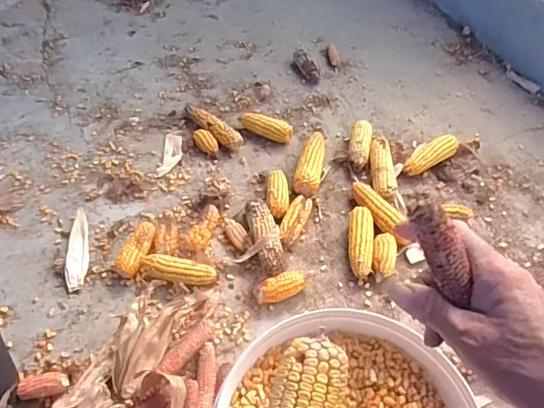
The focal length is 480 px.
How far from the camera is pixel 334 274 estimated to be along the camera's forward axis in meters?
0.869

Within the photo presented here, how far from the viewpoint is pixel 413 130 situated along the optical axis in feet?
3.785

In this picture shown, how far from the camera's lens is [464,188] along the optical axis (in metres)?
1.019

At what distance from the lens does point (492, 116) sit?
1193 mm

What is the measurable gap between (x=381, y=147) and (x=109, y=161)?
0.603 meters

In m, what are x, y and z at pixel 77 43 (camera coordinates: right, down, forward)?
(-0.578, -0.476, 1.414)

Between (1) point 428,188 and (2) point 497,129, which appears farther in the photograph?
(2) point 497,129

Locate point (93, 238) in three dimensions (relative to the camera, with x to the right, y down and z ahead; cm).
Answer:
(-34.4, 6.6, 91.7)

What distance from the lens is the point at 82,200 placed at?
38.63 inches

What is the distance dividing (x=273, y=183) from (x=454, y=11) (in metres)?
1.009

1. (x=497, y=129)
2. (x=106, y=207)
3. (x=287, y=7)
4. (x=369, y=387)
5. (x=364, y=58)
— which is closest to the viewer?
(x=369, y=387)

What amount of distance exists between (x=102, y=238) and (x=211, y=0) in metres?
1.036

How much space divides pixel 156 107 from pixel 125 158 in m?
0.203

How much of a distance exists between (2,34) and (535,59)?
152.1 centimetres

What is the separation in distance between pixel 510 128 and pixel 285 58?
24.78 inches

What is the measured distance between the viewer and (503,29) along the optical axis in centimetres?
137.7

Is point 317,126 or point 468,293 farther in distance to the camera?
point 317,126

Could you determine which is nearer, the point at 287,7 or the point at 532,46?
the point at 532,46

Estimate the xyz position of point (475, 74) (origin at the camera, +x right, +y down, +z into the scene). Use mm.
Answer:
(570, -364, 1332)

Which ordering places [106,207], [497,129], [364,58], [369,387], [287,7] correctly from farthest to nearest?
1. [287,7]
2. [364,58]
3. [497,129]
4. [106,207]
5. [369,387]

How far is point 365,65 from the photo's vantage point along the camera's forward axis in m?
1.349

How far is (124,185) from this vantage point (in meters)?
1.008

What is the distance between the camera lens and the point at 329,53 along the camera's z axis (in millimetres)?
1372
